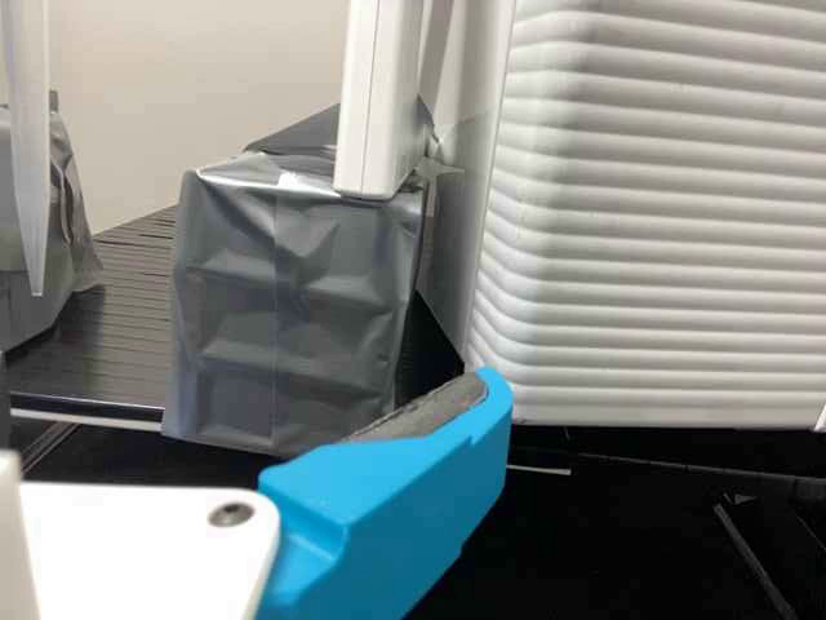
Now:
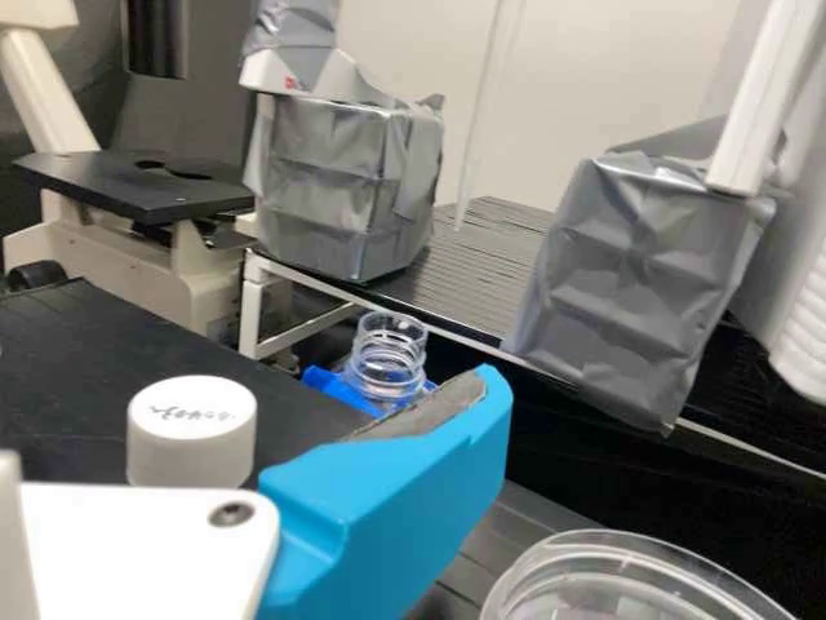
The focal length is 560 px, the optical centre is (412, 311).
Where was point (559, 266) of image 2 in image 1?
[201, 317]
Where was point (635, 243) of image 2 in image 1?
[281, 273]
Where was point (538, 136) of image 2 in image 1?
[250, 121]
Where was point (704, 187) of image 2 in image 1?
[337, 194]
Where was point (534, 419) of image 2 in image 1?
hidden
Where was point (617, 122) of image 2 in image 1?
[327, 98]
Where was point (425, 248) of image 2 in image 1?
[92, 290]
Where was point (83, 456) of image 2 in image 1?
out of view
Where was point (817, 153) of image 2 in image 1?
[465, 127]
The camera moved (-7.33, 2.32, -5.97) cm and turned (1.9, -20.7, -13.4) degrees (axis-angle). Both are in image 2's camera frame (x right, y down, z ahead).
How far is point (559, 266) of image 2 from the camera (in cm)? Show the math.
Same point in image 1: (201, 317)
Lens distortion: small
With the camera's turn undone = (201, 317) rotated by (-1.9, 20.7, 13.4) degrees = (413, 312)
Parallax in x = 413 - 559 = -146 px
Pixels from centre = 413 - 412 = 1 px
Depth = (focal length * move right - pixels from centre * move ahead) / parallax = (560 * (-7.33) - 1 * (-5.97)) / (-146) = (-4104.8 - (-5.97)) / (-146) = -4098.83 / (-146) = 28.1 cm
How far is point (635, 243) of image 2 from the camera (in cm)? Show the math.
Same point in image 1: (281, 273)
Lens distortion: small
With the camera's turn undone = (281, 273) rotated by (-1.9, 20.7, 13.4) degrees = (494, 287)
Parallax in x = 494 - 635 = -141 px
Pixels from centre = 494 - 412 = 82 px
Depth = (focal length * move right - pixels from centre * move ahead) / parallax = (560 * (-7.33) - 82 * (-5.97)) / (-141) = (-4104.8 - (-489.54)) / (-141) = -3615.26 / (-141) = 25.6 cm
